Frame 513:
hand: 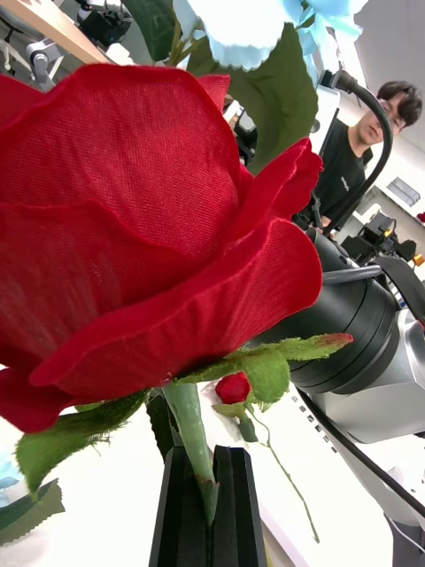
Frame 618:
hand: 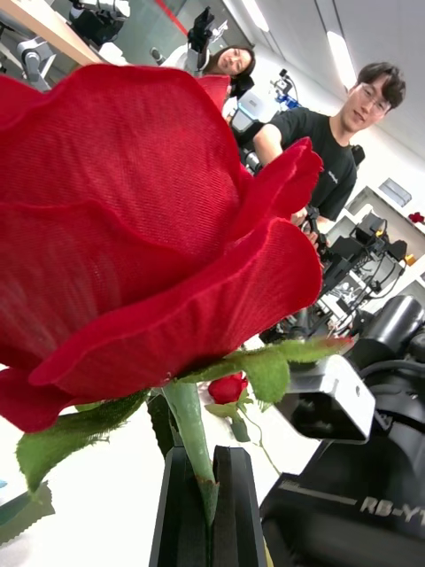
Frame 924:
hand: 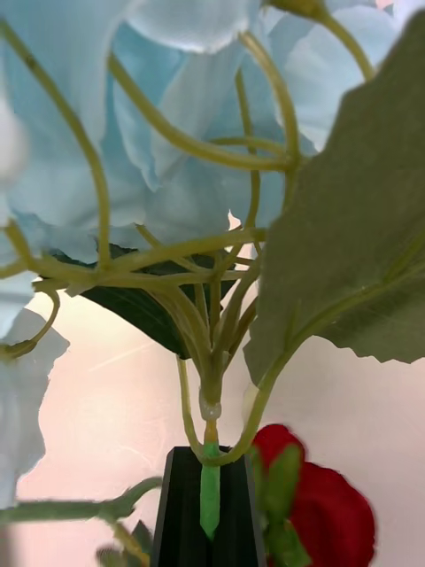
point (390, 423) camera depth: 27.9 centimetres.
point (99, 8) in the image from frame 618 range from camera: 248.7 centimetres.
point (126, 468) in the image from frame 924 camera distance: 27.6 centimetres.
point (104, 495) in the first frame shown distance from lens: 40.4 centimetres.
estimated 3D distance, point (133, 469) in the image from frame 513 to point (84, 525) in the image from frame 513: 9.5 centimetres.
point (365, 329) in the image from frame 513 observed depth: 18.9 centimetres.
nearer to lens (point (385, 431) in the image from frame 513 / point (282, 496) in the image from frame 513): Point (385, 431) in the image from frame 513.
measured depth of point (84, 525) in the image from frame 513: 36.7 centimetres.
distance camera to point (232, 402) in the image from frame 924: 28.1 centimetres.
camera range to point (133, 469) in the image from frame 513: 45.5 centimetres.
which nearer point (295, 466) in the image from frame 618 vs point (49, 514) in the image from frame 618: Point (49, 514) in the image from frame 618.
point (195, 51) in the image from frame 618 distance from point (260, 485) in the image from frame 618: 206.6 centimetres.
